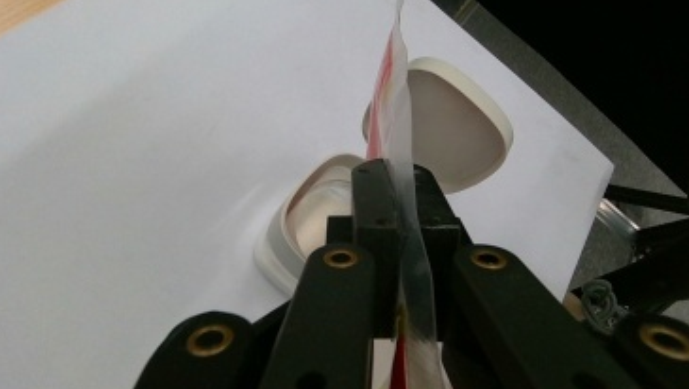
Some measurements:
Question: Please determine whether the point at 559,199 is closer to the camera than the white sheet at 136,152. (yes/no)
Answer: no

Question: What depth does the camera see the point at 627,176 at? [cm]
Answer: It's 144.9 centimeters away.

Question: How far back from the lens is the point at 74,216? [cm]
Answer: Roughly 28.0 centimeters from the viewpoint.

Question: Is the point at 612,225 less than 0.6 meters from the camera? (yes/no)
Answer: no

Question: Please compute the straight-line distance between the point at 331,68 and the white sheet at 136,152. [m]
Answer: approx 0.187 meters

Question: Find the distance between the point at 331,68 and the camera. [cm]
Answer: It's about 38.8 centimeters away.

